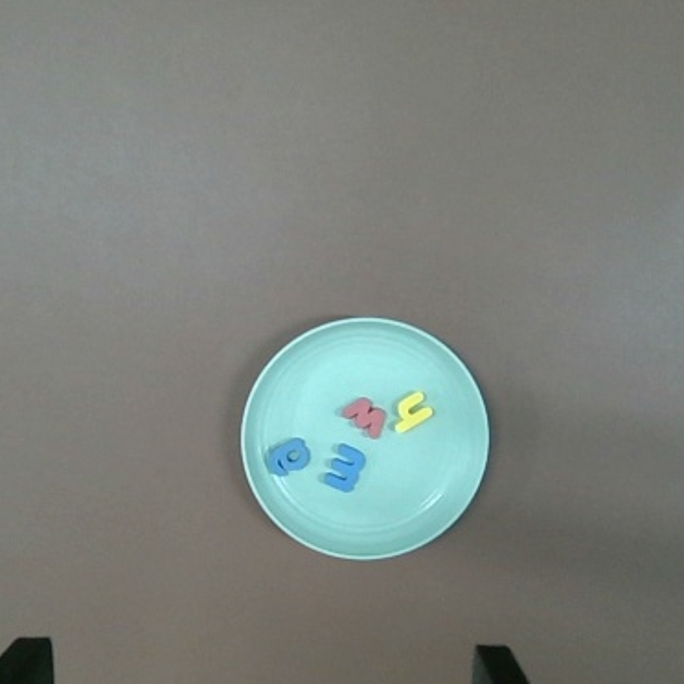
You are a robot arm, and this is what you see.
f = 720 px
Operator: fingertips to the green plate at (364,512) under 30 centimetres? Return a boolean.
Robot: False
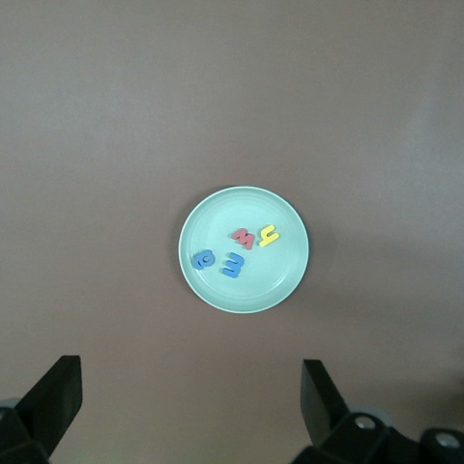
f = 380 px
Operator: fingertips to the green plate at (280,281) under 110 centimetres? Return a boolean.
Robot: True
